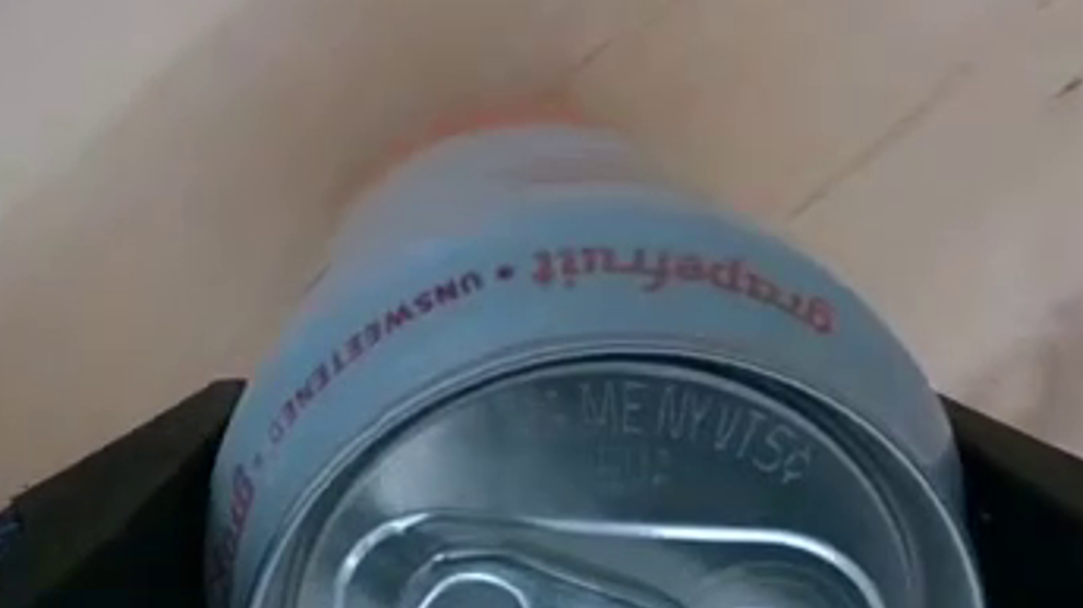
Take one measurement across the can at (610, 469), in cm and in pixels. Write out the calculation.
True span ≈ 5.9 cm
Edge pixels: (218, 469), (958, 469)
Span in the image = 958 - 218 = 740 px
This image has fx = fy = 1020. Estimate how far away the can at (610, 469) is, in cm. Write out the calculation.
Distance from the camera = focal length × true span / span in the image = 1020 × 5.9 / 740 = 8.1 cm
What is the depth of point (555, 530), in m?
0.076
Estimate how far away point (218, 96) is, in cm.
18.6
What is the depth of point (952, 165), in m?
0.188
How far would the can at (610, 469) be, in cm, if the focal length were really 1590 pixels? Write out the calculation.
Distance from the camera = focal length × true span / span in the image = 1590 × 5.9 / 740 = 12.7 cm
